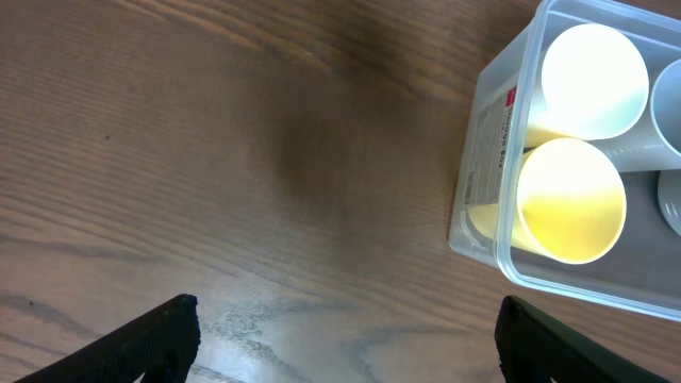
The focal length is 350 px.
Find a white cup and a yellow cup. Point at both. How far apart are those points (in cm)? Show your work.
White cup: at (590, 96), depth ~ 22.2 cm
Yellow cup: at (570, 203), depth ~ 24.1 cm
Offset across the image ~ 7.0 cm
Depth offset = 24.1 - 22.2 = 1.9 cm
Distance = sqrt(offset across the image**2 + depth offset**2) = sqrt(7.0**2 + 1.9**2) = 7.3 cm
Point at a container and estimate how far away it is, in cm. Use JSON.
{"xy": [630, 281], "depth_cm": 31.0}
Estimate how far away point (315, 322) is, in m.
0.271
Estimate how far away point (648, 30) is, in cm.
22.6
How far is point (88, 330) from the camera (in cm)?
24.9
